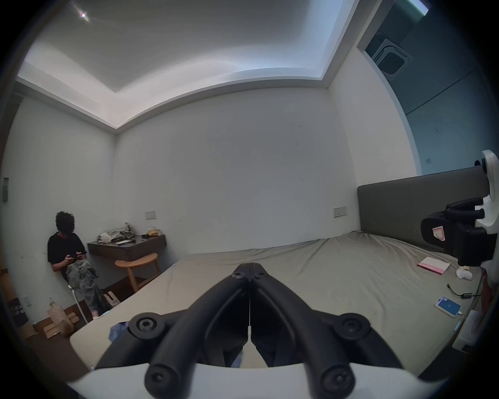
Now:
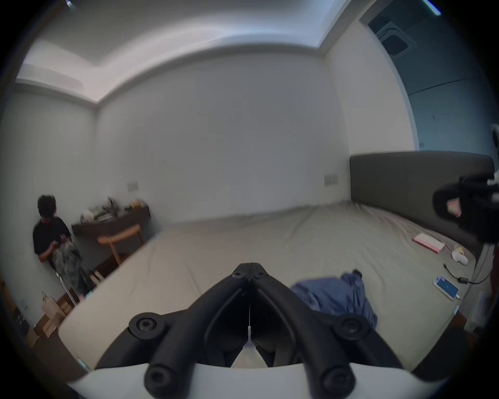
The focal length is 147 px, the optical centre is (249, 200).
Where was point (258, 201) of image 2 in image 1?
[271, 236]
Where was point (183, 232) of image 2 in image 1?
[199, 263]
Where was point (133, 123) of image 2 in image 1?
[153, 155]
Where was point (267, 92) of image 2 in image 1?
[277, 130]
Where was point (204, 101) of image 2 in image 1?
[220, 140]
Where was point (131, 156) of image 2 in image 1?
[150, 187]
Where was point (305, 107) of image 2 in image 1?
[313, 143]
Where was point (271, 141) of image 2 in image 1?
[283, 179]
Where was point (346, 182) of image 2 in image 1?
[355, 213]
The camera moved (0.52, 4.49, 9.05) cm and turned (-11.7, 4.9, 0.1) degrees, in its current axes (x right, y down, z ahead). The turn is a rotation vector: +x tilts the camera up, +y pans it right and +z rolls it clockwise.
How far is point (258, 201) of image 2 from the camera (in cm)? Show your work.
Match in image 1: (271, 236)
Lens distortion: small
Without the rotation = (271, 236) rotated by (11.7, -4.9, -0.1) degrees = (258, 205)
Parallax in y = 205 - 201 = 4 px, too small to triangulate
Estimated depth: about 143.2 cm
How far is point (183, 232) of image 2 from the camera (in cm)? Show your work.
Match in image 1: (199, 263)
Lens distortion: too large to triangulate
Estimated depth: about 116.5 cm
